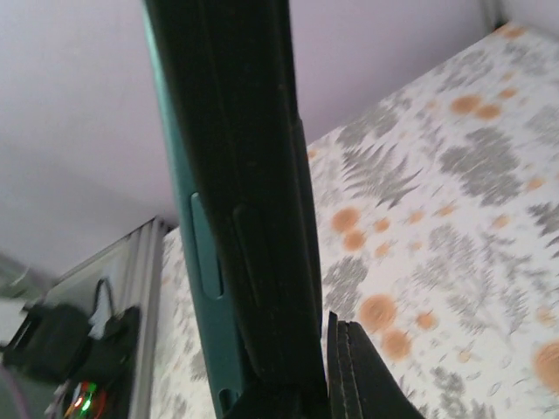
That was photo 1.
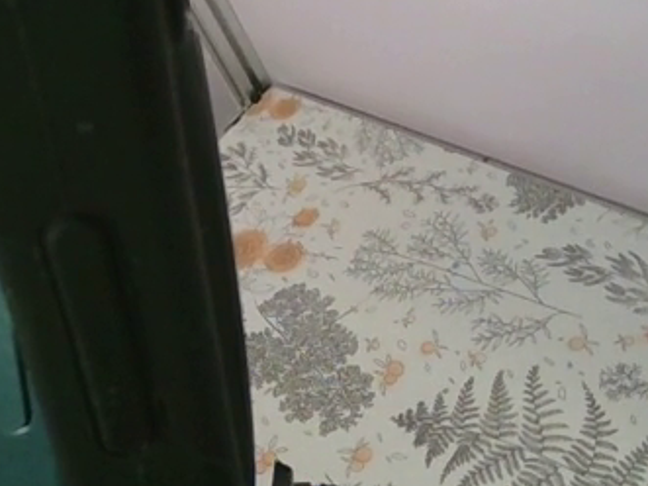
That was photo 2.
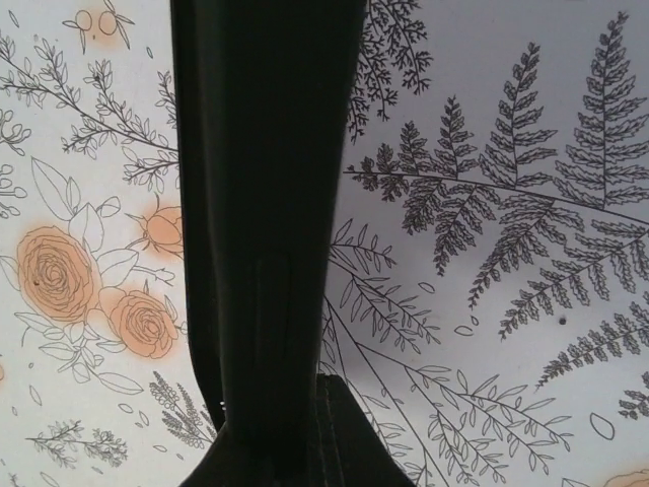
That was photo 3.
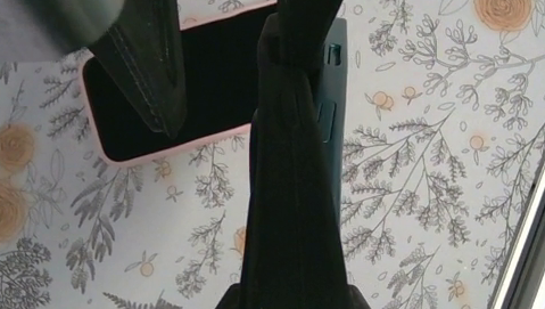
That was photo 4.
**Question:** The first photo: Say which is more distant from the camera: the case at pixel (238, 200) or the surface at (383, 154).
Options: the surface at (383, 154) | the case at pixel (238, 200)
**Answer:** the surface at (383, 154)

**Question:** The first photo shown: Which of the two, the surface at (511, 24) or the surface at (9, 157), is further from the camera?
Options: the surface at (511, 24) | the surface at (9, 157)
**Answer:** the surface at (9, 157)

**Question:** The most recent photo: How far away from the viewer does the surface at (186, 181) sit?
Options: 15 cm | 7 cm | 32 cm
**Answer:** 32 cm

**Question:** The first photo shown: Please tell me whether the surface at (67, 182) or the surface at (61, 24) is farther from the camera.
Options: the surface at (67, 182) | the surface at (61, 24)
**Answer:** the surface at (67, 182)

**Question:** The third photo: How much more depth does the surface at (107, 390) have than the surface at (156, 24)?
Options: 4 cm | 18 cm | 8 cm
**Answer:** 4 cm

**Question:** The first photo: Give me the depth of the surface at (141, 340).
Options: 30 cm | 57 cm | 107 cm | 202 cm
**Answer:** 57 cm

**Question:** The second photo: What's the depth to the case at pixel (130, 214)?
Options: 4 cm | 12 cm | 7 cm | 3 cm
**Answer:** 4 cm

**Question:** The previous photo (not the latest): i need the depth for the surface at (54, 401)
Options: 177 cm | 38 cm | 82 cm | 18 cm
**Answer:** 18 cm

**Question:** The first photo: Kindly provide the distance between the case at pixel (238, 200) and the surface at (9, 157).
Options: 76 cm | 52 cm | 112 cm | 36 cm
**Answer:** 76 cm

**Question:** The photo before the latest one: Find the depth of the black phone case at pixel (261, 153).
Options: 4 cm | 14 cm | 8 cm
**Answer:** 4 cm

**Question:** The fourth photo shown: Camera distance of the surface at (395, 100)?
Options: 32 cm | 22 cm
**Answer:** 32 cm

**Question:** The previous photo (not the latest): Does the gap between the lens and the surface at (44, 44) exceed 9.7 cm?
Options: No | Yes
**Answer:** Yes

